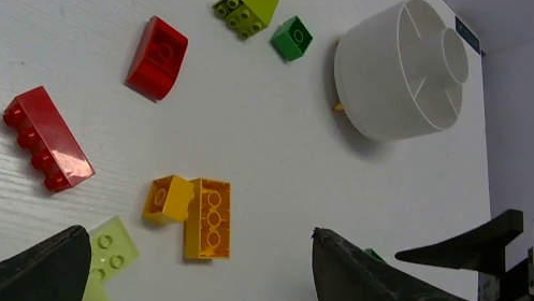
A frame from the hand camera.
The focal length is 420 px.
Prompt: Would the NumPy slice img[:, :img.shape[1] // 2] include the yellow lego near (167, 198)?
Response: yes

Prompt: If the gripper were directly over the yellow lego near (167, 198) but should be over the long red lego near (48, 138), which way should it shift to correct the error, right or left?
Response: left

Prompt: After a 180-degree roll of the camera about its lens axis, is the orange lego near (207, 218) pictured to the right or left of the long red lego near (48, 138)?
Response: left

